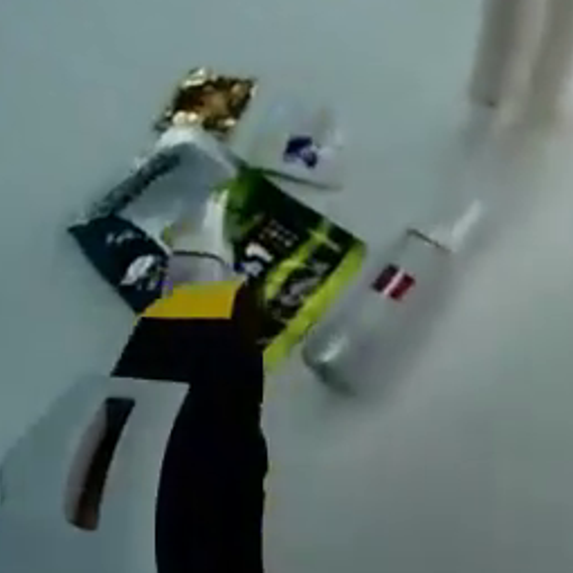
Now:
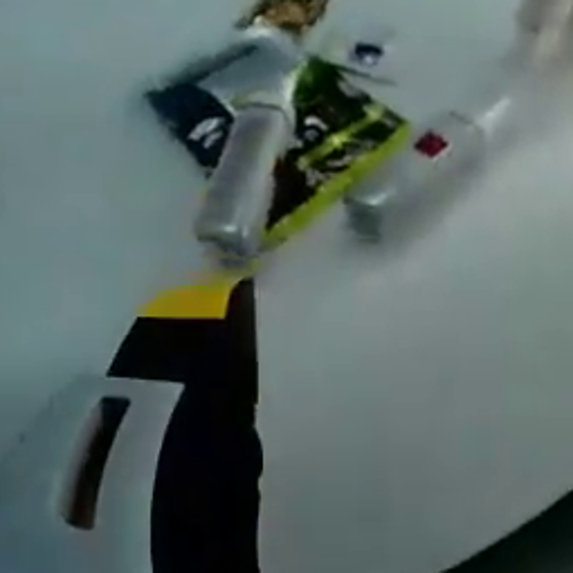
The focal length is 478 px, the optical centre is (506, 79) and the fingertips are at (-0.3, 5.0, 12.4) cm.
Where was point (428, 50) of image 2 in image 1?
[371, 136]
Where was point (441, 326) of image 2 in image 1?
[441, 480]
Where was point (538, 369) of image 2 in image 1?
[553, 505]
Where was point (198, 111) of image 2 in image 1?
[128, 248]
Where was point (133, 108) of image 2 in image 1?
[61, 247]
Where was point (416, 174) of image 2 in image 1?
[375, 317]
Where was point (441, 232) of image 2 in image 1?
[420, 370]
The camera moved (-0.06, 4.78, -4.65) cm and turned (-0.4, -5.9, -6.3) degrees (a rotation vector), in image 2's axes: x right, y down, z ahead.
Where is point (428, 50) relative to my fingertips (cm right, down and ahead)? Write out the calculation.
Match in image 1: (371, 136)
Lens distortion: small
Without the rotation = (371, 136) rotated by (0.4, 5.9, 6.3) degrees = (418, 119)
Shift in y = 119 − 50 = 69 px
Pixels from centre = 119 − 79 = 40 px
Depth = (focal length × move down − pixels from centre × move ahead) ÷ shift = (478 × 4.78 − 40 × (-4.65)) ÷ 69 = (2284.84 − (-186)) ÷ 69 = 2470.84 ÷ 69 = 35.8 cm
Right of the camera ≈ -6.0 cm
Down from the camera ≈ -2.2 cm
From the fingertips = (right, down, depth) − fingertips = (-6.0, -2.2, 35.8) − (-0.3, 5.0, 12.4) = (-5.7, -7.2, 23.4) cm
Between the fingers? no
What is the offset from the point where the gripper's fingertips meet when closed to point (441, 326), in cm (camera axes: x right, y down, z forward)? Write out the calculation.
Match in image 1: (441, 480)
Lens distortion: too large to triangulate
Depth by eye ≈ 19.4 cm
Right of the camera ≈ -3.0 cm
Down from the camera ≈ 11.2 cm
From the fingertips = (right, down, depth) − fingertips = (-3.0, 11.2, 19.4) − (-0.3, 5.0, 12.4) = (-2.7, 6.2, 7.0) cm
Between the fingers? no
